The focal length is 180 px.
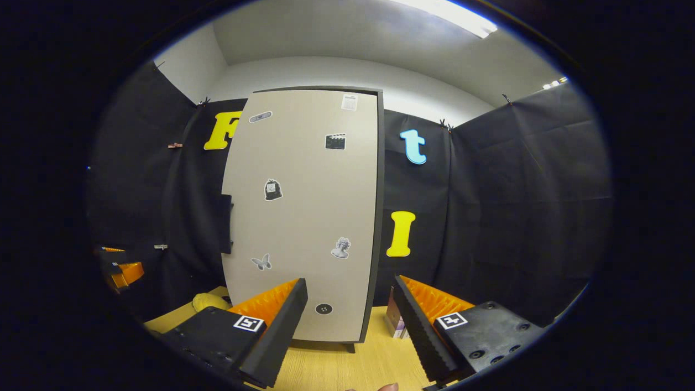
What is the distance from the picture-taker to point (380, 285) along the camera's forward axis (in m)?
0.941

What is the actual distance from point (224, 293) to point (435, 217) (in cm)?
134.9

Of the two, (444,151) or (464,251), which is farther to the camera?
(444,151)

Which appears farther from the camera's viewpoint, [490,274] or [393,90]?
[393,90]

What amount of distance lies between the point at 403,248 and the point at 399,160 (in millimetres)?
593

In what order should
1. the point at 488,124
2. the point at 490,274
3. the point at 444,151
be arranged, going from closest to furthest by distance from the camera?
the point at 490,274 → the point at 488,124 → the point at 444,151

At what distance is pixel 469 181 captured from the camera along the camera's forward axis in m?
0.911

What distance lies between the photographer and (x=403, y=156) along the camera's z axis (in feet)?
3.398

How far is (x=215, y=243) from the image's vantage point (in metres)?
0.697

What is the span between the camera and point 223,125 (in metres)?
0.798

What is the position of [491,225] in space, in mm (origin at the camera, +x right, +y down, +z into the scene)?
(744, 172, 695)

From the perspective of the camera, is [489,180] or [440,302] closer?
[440,302]

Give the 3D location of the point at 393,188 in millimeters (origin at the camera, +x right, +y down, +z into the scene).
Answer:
(268, -44, 1016)

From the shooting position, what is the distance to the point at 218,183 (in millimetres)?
756

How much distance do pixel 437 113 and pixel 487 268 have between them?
1287 millimetres

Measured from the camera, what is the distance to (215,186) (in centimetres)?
74.7

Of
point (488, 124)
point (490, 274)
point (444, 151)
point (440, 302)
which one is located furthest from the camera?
point (444, 151)

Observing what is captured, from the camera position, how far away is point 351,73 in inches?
43.29

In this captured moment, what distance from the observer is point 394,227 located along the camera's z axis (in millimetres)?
985

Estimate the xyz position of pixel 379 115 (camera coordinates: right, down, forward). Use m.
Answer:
(0.081, -0.232, 0.411)

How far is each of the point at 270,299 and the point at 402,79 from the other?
170.2 cm

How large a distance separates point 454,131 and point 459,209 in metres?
0.644

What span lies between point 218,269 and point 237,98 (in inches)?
47.52
